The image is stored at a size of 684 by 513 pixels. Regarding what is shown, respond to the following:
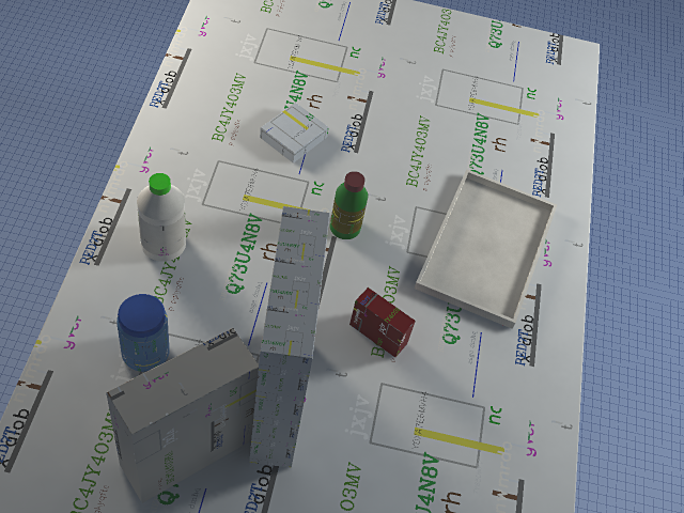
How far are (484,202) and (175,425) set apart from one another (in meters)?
0.698

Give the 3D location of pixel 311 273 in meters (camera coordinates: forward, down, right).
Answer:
(1.083, 0.019, -0.035)

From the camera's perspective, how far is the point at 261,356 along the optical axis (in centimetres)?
102.6

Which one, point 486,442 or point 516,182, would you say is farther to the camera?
point 516,182

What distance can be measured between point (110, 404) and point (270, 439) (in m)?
0.220

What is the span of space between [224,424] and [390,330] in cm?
28.7

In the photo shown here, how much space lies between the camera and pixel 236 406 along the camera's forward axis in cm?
116.4

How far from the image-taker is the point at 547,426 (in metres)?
1.351

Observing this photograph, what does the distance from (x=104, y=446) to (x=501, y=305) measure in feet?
2.035

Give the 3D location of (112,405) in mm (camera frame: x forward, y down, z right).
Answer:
(1072, 168, -258)

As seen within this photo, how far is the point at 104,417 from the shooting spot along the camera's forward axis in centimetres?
128.1

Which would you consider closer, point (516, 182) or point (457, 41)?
point (516, 182)

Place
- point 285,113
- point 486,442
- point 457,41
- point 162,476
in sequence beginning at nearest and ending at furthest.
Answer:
point 162,476 → point 486,442 → point 285,113 → point 457,41

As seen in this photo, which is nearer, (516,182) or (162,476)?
(162,476)

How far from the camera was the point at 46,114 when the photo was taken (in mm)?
2515

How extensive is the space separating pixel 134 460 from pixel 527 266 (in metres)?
0.702

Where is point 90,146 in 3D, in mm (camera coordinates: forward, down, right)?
(2472, -284, -653)

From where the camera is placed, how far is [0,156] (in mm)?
2420

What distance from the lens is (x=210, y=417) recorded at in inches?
44.86

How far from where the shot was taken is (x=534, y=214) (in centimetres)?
156.8

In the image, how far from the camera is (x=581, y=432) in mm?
2169

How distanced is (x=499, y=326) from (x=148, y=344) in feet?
1.732

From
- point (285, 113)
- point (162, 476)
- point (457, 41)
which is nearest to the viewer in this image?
point (162, 476)
